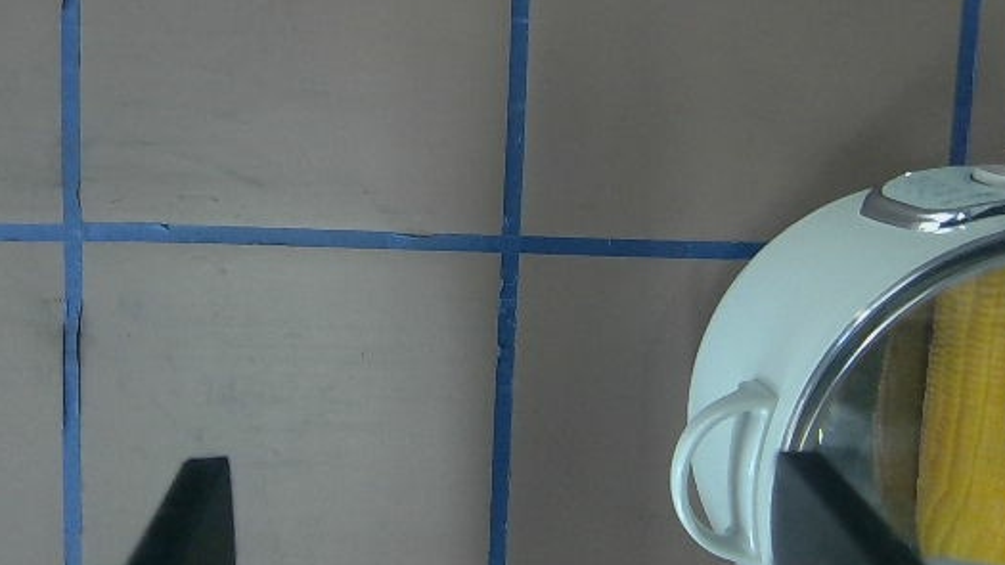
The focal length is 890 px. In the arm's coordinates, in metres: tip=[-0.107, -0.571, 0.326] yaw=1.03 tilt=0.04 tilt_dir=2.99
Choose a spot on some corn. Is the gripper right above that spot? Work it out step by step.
Corn: at (977, 441)
Going straight down, the gripper lands at: (458, 219)
Offset right in the picture ≈ 0.232 m
Offset up in the picture ≈ -0.091 m
Picture right, in the arm's axes = (cos(yaw), sin(yaw)) = (cos(1.03), sin(1.03)) = (0.515, 0.857)
Picture up, in the arm's axes = (-sin(yaw), cos(yaw)) = (-0.857, 0.515)
Move = offset right × picture right + offset up × picture up = 0.232 × (0.515, 0.857) + (-0.091) × (-0.857, 0.515) = (0.197, 0.152) m
New position = tip + move = (-0.107, -0.571) + (0.197, 0.152) = (0.090, -0.419) m
Distance to move = √(0.197² + 0.152²) = 0.249 m
Lined up (within 0.02 m)? 0.249 ≥ 0.02, so no
